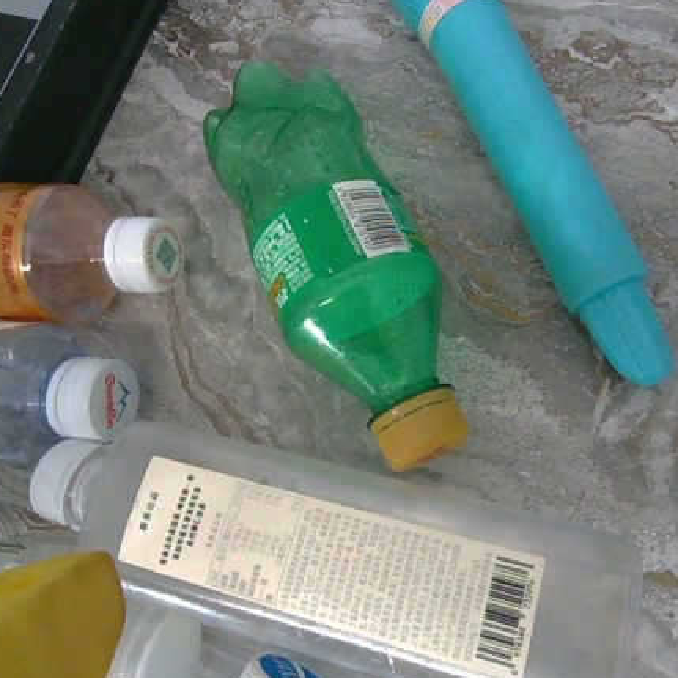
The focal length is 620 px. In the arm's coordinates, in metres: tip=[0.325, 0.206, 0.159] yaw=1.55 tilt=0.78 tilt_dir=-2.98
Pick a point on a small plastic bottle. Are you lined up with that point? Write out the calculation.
Small plastic bottle: pixel (2, 250)
Going straight down, the gripper lands at: (478, 564)
Error right in the image ≈ -0.170 m
Error up in the image ≈ 0.112 m
Image right, in the arm's axes = (cos(yaw), sin(yaw)) = (cos(1.55), sin(1.55)) = (0.021, 1.000)
Image up, in the arm's axes = (-sin(yaw), cos(yaw)) = (-1.000, 0.021)
Move = error right × image right + error up × image up = -0.170 × (0.021, 1.000) + 0.112 × (-1.000, 0.021) = (-0.116, -0.168) m
Target = tip + move = (0.325, 0.206) + (-0.116, -0.168) = (0.209, 0.038) m
Distance to move = √((-0.116)² + (-0.168)²) = 0.204 m
Lined up (within 0.02 m)? 0.204 ≥ 0.02, so no
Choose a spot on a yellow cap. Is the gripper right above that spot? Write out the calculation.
Yellow cap: pixel (422, 428)
Going straight down, the gripper lands at: (478, 564)
Error right in the image ≈ -0.018 m
Error up in the image ≈ 0.042 m
Image right, in the arm's axes = (cos(yaw), sin(yaw)) = (cos(1.55), sin(1.55)) = (0.021, 1.000)
Image up, in the arm's axes = (-sin(yaw), cos(yaw)) = (-1.000, 0.021)
Move = error right × image right + error up × image up = -0.018 × (0.021, 1.000) + 0.042 × (-1.000, 0.021) = (-0.042, -0.017) m
Target = tip + move = (0.325, 0.206) + (-0.042, -0.017) = (0.283, 0.189) m
Distance to move = √((-0.042)² + (-0.017)²) = 0.045 m
Lined up (within 0.02 m)? 0.045 ≥ 0.02, so no
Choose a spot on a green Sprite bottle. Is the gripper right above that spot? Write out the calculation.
Green Sprite bottle: pixel (348, 274)
Going straight down, the gripper lands at: (478, 564)
Error right in the image ≈ -0.037 m
Error up in the image ≈ 0.088 m
Image right, in the arm's axes = (cos(yaw), sin(yaw)) = (cos(1.55), sin(1.55)) = (0.021, 1.000)
Image up, in the arm's axes = (-sin(yaw), cos(yaw)) = (-1.000, 0.021)
Move = error right × image right + error up × image up = -0.037 × (0.021, 1.000) + 0.088 × (-1.000, 0.021) = (-0.089, -0.035) m
Target = tip + move = (0.325, 0.206) + (-0.089, -0.035) = (0.236, 0.171) m
Distance to move = √((-0.089)² + (-0.035)²) = 0.096 m
Lined up (within 0.02 m)? 0.096 ≥ 0.02, so no
